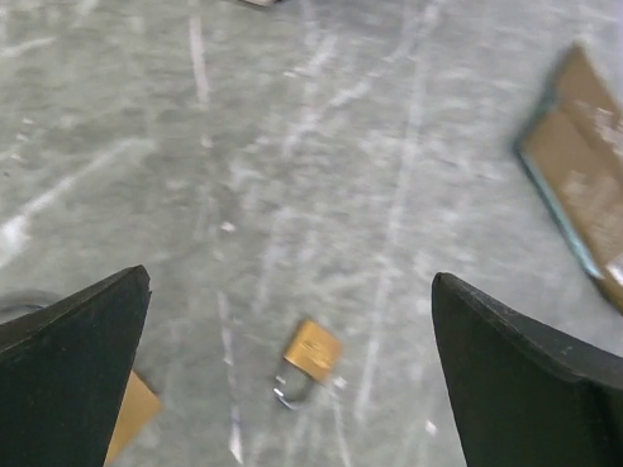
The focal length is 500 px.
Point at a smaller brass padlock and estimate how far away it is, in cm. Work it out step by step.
Location: (313, 351)
Edges: (285, 404), (324, 329)
Span in the image = √((324 − 285)² + (404 − 329)²) = 85 px
Real span ≈ 5.7 cm
Depth = focal length × real span ÷ span in the image = 500 × 5.7 ÷ 85 = 33.5 cm
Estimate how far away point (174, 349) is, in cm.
29.7
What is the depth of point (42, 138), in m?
0.266
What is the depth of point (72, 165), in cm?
27.3
